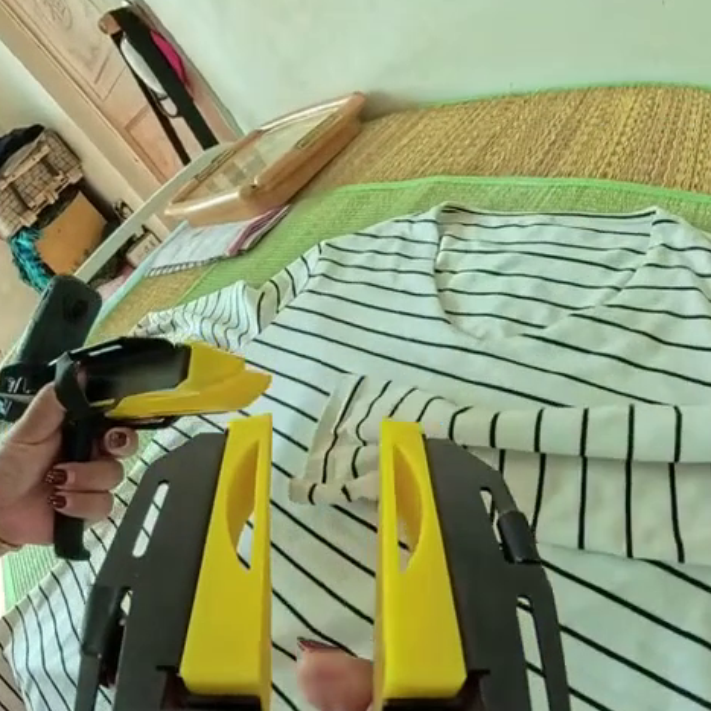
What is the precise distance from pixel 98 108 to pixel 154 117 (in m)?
0.502

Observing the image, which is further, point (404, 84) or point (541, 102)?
point (404, 84)

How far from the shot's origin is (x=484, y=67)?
0.583 metres

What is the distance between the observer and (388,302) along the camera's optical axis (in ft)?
1.229

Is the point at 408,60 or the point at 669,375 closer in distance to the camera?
the point at 669,375

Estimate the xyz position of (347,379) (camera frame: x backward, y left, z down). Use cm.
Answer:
(-32.3, 0.5, 1.8)

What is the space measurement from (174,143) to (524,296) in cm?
114.8

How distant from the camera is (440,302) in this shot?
35.0cm

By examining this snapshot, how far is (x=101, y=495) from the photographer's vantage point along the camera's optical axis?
21.0cm

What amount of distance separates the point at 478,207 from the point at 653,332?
0.749 feet

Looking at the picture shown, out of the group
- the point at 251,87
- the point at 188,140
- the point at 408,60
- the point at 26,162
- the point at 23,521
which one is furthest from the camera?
the point at 26,162

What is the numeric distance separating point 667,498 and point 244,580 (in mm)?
211

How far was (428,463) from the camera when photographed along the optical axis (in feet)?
0.322

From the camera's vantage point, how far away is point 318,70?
75.9 centimetres

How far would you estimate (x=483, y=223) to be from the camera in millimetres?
393

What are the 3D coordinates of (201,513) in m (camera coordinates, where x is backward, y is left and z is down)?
(-0.079, 0.031, 0.032)

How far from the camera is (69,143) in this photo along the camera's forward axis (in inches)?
65.12

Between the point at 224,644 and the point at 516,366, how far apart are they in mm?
253

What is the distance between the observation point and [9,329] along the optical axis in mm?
2281

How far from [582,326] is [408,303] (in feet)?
0.471

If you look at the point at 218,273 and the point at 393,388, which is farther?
the point at 218,273

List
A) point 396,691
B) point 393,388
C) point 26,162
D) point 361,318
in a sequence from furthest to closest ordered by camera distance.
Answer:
point 26,162, point 361,318, point 393,388, point 396,691

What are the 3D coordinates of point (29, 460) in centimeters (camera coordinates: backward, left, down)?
(-18.8, 18.1, 5.2)
